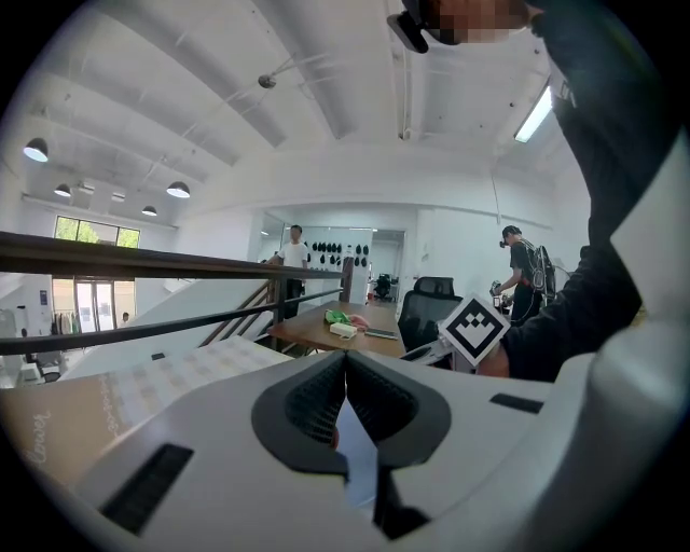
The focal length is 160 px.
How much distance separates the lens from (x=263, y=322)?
2712 millimetres

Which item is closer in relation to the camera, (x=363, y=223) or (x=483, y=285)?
(x=483, y=285)

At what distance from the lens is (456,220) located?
84.50 inches

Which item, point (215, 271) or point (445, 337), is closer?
point (445, 337)

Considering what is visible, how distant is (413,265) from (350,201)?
2.33 metres

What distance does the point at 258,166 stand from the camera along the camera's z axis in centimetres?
317.2

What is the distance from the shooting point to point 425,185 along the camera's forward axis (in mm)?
2219

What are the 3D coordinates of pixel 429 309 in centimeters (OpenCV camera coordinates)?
(69.8, 30.5, 122.6)

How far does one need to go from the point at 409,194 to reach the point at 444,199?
1.816ft

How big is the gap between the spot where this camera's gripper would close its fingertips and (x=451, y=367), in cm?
15.2

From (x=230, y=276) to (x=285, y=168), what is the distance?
10.788 feet

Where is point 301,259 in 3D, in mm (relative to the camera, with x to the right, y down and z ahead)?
(-741, -234, 2785)

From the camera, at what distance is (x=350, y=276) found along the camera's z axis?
99.74 inches

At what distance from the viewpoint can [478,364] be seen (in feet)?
0.47

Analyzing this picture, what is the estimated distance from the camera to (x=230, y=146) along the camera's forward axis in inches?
111.49

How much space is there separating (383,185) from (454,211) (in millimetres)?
1189

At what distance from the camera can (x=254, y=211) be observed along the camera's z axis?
3423 millimetres

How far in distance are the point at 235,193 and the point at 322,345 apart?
4.35 m

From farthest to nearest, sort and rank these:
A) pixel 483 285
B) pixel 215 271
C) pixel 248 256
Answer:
pixel 248 256
pixel 483 285
pixel 215 271

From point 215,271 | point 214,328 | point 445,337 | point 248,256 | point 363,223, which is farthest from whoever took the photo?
point 363,223

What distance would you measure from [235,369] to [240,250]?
3.85 metres

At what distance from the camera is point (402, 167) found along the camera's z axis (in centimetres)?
232.5

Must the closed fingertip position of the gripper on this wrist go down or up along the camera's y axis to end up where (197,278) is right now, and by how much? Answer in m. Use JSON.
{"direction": "up", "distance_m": 0.032}

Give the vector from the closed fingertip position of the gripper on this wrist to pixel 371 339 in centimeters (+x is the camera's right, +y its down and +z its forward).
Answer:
(11.9, 25.3, 60.6)

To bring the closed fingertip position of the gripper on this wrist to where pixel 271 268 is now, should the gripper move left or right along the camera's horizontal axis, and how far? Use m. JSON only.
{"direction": "left", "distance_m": 0.394}

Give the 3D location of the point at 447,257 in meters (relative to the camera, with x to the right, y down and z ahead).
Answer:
(1.541, -0.231, 2.180)

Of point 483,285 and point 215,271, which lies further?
point 483,285
